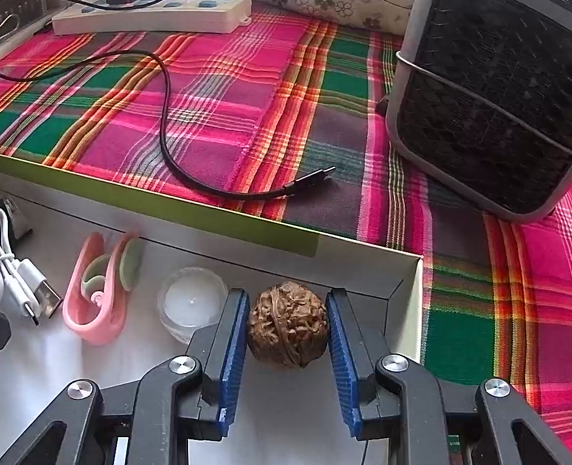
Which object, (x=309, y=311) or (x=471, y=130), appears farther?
(x=471, y=130)

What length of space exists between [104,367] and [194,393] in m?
0.066

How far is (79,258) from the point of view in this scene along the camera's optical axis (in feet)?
0.401

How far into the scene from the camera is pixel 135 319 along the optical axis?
0.128 m

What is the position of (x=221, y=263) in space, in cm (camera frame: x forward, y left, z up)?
(14.3, 2.7, -1.3)

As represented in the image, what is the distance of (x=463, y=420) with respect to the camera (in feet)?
0.214

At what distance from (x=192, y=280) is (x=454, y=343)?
0.373ft

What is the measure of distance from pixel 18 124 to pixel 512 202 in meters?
0.344

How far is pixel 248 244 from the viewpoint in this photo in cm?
12.9

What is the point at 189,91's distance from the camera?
22.4 centimetres

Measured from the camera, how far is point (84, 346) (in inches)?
4.66

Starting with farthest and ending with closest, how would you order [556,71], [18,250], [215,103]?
1. [215,103]
2. [18,250]
3. [556,71]

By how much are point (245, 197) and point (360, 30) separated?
0.917ft

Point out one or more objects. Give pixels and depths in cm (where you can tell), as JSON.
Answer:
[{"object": "walnut", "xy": [287, 323], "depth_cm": 10.5}, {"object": "small clear round jar", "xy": [192, 302]}, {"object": "soft pink holder", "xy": [100, 297], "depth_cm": 11.6}, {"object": "plaid cloth", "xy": [231, 91], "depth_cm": 22.9}, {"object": "coiled white USB cable", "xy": [14, 263]}, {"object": "grey fan heater", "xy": [509, 79], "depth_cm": 12.0}]

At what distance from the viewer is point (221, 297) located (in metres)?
0.124

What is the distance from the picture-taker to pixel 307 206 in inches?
6.68

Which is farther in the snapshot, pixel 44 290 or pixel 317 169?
pixel 317 169

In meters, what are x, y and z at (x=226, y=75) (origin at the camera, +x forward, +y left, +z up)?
(0.239, 0.045, 0.119)
